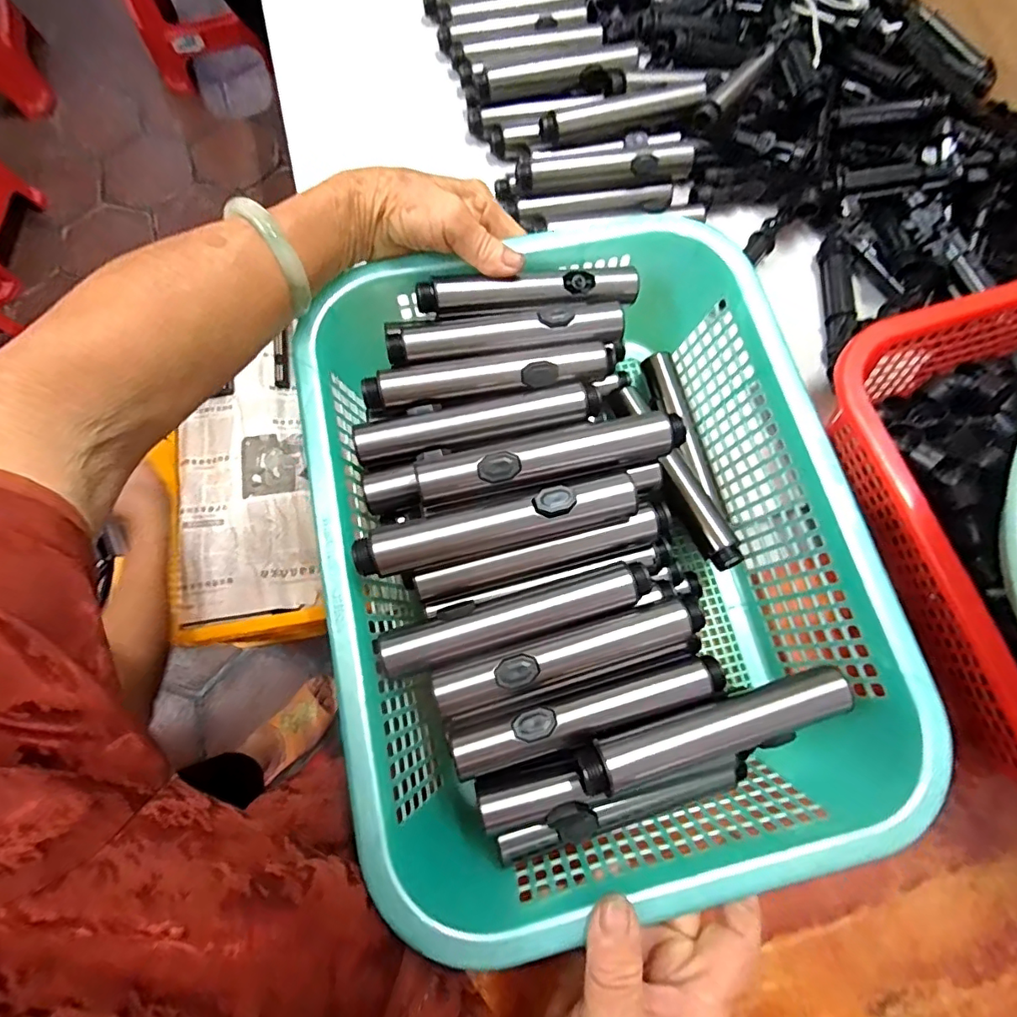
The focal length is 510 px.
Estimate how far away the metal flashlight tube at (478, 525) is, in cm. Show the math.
Edge pixels: (353, 562), (636, 492)
Physical size ~ 15.5 cm
Apparent size = sqrt((636 - 353)**2 + (562 - 492)**2) = 292 px
Depth = focal length * physical size / apparent size = 510 * 15.5 / 292 = 27.1 cm
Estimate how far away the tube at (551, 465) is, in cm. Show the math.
Edge pixels: (418, 485), (685, 429)
Physical size ~ 15.0 cm
Apparent size = sqrt((685 - 418)**2 + (485 - 429)**2) = 273 px
Depth = focal length * physical size / apparent size = 510 * 15.0 / 273 = 28.0 cm
